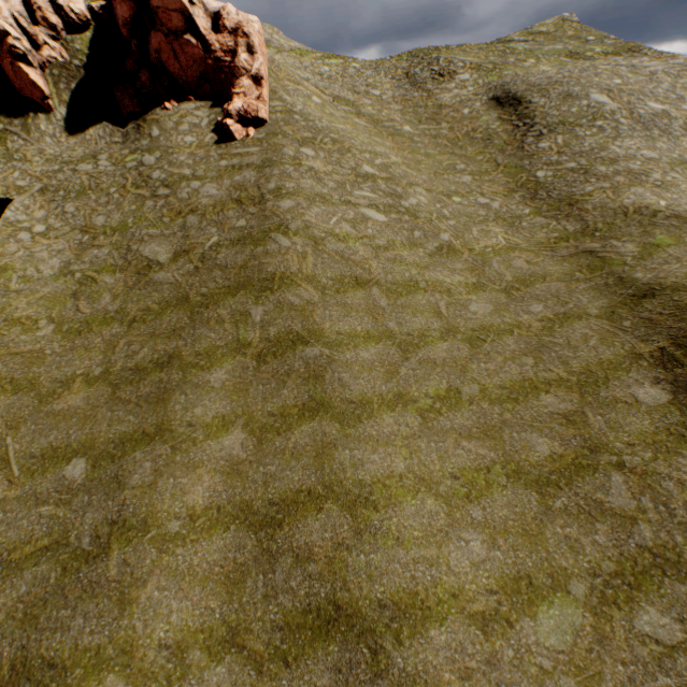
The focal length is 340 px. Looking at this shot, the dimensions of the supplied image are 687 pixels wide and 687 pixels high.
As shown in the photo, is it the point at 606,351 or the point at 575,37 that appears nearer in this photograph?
the point at 606,351

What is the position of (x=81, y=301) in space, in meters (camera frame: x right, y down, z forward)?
(-12.83, -2.06, 16.81)

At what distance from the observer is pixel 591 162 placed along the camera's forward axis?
2326cm

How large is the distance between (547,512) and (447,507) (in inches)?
122

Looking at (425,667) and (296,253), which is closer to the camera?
(425,667)

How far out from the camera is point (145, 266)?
17.6 metres

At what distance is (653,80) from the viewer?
103 feet

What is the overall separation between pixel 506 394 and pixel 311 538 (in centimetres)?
878

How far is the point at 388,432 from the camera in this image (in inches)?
484

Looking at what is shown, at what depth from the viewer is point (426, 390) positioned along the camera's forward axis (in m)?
13.4

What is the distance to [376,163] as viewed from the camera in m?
23.0

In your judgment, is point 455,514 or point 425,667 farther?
point 455,514

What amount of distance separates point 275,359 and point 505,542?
32.8 ft

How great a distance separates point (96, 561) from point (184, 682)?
4333 mm

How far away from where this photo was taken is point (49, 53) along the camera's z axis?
22.7 m

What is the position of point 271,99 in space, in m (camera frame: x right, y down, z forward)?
(-5.24, -17.77, 25.06)

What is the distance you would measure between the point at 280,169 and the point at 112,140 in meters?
12.6

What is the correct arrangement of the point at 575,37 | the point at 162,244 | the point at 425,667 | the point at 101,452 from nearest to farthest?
the point at 425,667
the point at 101,452
the point at 162,244
the point at 575,37

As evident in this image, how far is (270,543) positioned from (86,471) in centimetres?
735

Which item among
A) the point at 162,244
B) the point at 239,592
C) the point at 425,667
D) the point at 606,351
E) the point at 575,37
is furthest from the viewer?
the point at 575,37

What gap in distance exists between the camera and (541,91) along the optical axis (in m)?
30.0

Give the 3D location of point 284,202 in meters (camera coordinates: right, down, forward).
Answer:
(-3.21, -7.64, 18.66)

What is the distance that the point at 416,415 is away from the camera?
12758mm
